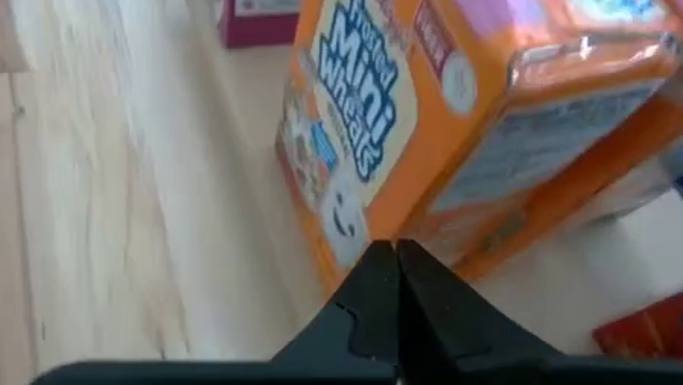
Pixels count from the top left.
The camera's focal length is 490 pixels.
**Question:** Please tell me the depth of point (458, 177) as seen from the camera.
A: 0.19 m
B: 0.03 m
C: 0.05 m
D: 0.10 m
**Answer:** D

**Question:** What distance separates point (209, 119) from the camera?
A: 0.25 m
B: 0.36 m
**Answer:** A

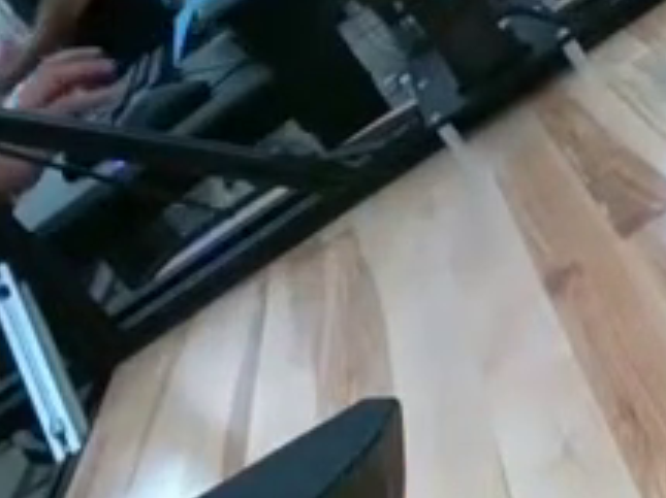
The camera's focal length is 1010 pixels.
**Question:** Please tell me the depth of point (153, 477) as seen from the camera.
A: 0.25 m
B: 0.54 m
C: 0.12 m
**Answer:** B

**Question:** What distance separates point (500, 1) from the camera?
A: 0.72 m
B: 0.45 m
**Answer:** A

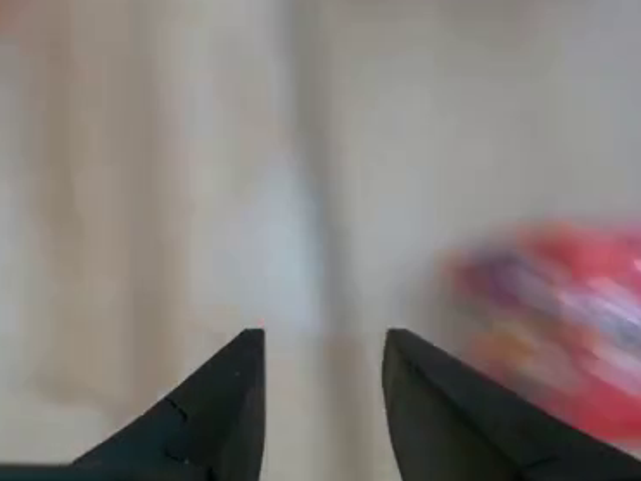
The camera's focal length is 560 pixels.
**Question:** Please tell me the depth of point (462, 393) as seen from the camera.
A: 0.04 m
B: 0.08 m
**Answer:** B

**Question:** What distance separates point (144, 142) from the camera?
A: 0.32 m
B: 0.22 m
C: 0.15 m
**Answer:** A

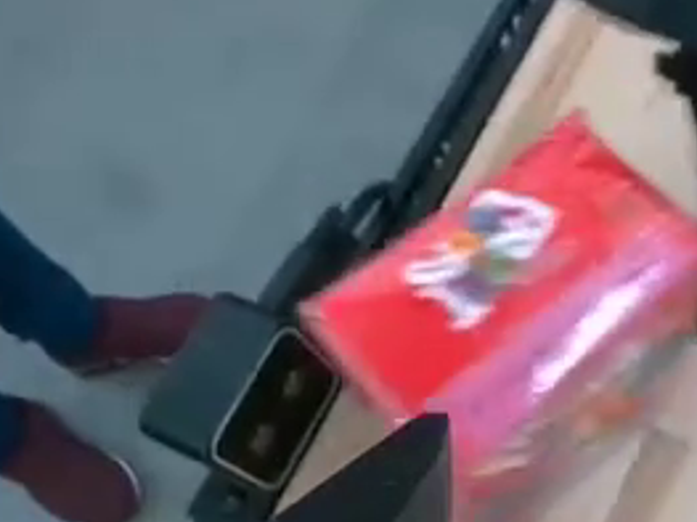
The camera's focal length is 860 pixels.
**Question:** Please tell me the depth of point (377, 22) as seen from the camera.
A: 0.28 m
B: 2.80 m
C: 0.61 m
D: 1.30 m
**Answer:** D

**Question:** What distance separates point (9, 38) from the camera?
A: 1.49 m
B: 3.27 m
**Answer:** A

